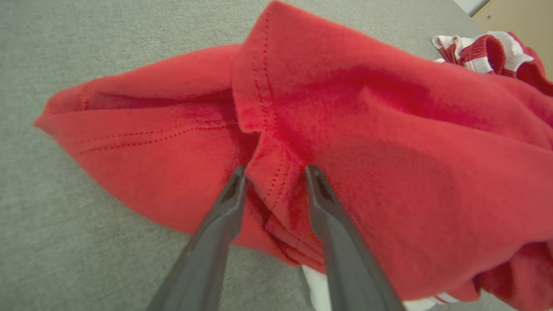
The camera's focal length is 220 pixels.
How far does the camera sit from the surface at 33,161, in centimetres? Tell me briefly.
Looks like 9 cm.
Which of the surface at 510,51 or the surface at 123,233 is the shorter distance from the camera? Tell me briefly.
I'd say the surface at 123,233.
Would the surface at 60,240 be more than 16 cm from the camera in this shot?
no
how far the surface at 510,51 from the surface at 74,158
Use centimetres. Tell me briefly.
Somewhere around 38 cm.
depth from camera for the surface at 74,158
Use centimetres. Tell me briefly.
Depth: 9 cm.
